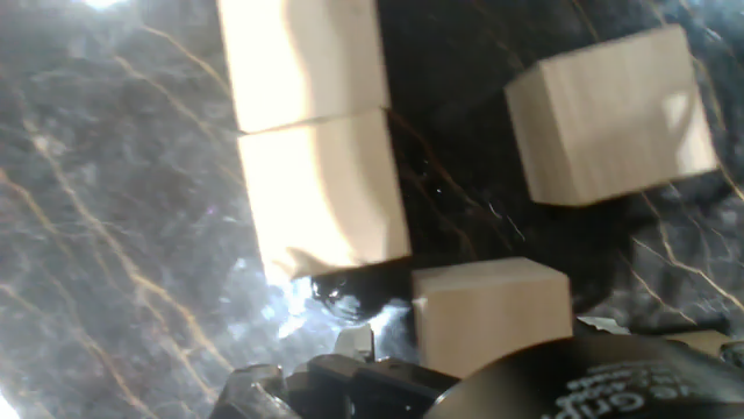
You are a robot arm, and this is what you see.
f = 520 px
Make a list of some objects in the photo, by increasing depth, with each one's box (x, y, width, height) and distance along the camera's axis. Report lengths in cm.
- light wooden block: [219, 0, 170, 133]; 20.6 cm
- light wooden block: [239, 109, 171, 171]; 20.7 cm
- light wooden block: [506, 26, 211, 180]; 21.0 cm
- light wooden block: [414, 258, 159, 119]; 21.1 cm

